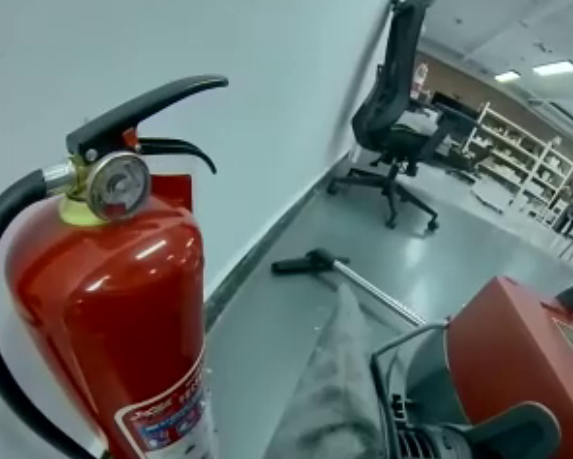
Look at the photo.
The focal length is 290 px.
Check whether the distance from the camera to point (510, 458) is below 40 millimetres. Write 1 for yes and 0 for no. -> 0
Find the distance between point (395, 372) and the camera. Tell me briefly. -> Point (395, 372) appears at a camera distance of 211 millimetres.
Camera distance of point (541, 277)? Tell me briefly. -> The scene depth at point (541, 277) is 1526 millimetres.
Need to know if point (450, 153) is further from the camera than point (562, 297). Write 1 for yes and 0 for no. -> 1
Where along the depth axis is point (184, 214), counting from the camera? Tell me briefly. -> The distance between the lens and point (184, 214) is 224 millimetres.
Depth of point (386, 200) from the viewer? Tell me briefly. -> In camera coordinates, point (386, 200) has a depth of 1798 millimetres.
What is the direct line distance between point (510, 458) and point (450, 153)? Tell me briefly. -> From point (510, 458) to point (450, 153) it is 1473 millimetres.
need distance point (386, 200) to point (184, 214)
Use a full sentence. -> Measured in 3D, the distance from point (386, 200) to point (184, 214) is 1726 millimetres.
